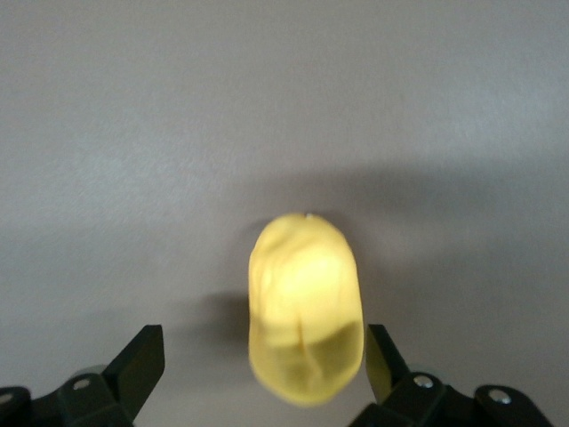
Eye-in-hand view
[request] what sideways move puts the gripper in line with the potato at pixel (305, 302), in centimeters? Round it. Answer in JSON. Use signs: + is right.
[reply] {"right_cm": 2}
